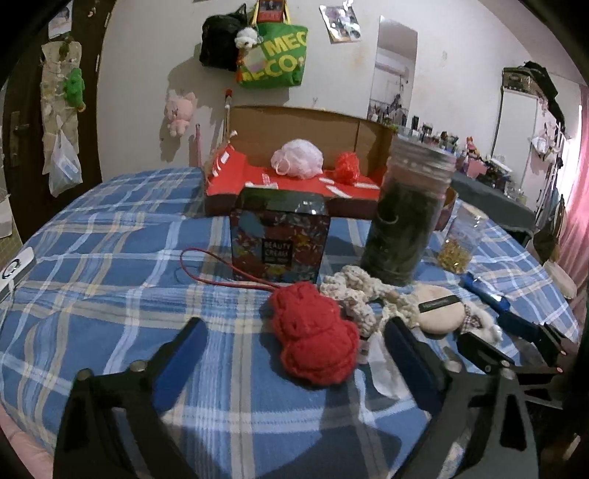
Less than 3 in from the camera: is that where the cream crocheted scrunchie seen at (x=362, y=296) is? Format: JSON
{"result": false}
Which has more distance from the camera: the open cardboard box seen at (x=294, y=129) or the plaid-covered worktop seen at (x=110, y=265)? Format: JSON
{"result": "open cardboard box"}
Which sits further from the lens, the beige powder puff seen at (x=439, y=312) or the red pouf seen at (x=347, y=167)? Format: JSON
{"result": "red pouf"}
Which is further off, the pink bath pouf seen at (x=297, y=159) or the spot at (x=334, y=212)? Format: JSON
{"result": "pink bath pouf seen at (x=297, y=159)"}
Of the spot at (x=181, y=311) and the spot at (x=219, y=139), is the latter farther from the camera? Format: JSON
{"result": true}
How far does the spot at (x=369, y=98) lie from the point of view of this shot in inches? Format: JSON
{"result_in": 42.2}
